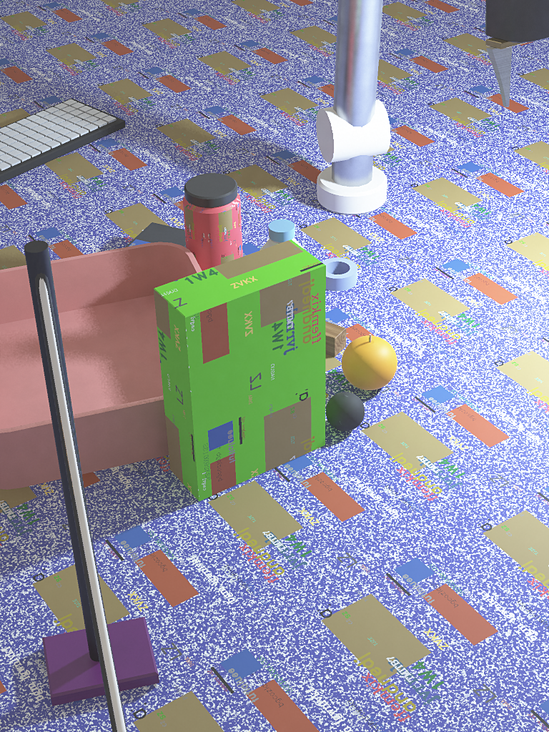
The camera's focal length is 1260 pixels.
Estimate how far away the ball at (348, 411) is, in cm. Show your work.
Physical size ≈ 4.2 cm
Edges: (325, 411), (364, 411)
Size in pixels = 364 - 325 = 39 px
Depth = focal length × physical size / size in pixels = 1260 × 4.2 / 39 = 135.7 cm
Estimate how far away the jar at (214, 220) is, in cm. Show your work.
Physical size ≈ 6.8 cm
Edges: (185, 223), (240, 219)
Size in pixels = √((240 - 185)² + (223 - 219)²) = 55 px
Depth = focal length × physical size / size in pixels = 1260 × 6.8 / 55 = 155.8 cm
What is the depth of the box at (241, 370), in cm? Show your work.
Physical size ≈ 16.9 cm
Edges: (161, 378), (324, 363)
Size in pixels = √((324 - 161)² + (378 - 363)²) = 164 px
Depth = focal length × physical size / size in pixels = 1260 × 16.9 / 164 = 129.8 cm
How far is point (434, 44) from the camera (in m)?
2.251
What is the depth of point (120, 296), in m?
1.592
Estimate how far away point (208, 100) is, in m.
2.082
